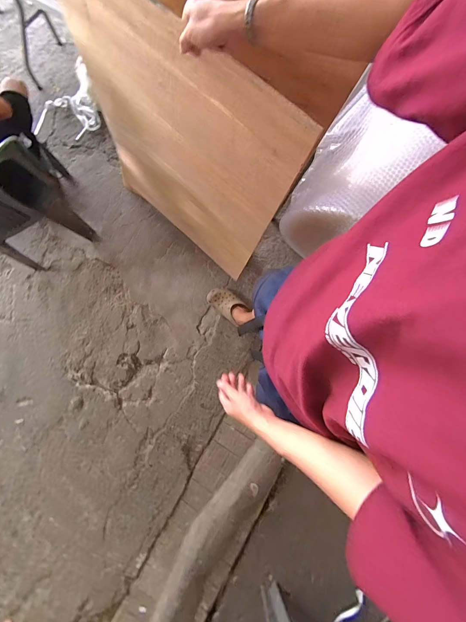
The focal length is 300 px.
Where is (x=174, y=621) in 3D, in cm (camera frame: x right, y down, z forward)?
(-25.1, 113.6, 135.4)

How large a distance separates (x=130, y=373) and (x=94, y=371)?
16.4 centimetres

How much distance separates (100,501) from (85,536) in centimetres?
13.1

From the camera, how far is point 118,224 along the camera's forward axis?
1.39 m

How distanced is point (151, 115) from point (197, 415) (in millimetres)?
1187

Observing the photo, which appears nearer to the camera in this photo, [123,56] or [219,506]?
[123,56]

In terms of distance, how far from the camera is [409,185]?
0.29m

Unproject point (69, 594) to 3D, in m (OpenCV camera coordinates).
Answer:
(-0.667, 1.077, 1.325)

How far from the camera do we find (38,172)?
863 millimetres

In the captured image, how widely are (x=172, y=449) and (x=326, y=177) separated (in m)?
1.23

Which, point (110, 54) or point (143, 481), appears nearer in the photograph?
point (110, 54)

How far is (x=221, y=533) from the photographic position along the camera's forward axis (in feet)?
4.59

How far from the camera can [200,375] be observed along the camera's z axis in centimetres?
142.0

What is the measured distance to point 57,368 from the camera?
4.397 feet

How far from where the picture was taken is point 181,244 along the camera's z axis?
54.16 inches

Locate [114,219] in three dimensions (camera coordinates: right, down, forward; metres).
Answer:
(-0.605, -0.472, 1.390)

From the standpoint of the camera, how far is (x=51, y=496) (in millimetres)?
1331

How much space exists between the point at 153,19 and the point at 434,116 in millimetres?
457

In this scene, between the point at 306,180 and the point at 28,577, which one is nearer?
the point at 306,180

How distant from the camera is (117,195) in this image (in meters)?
1.39

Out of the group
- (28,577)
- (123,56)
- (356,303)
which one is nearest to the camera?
(356,303)

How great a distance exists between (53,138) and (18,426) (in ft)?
4.62

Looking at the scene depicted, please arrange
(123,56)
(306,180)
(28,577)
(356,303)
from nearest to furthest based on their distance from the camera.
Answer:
(356,303) < (123,56) < (306,180) < (28,577)
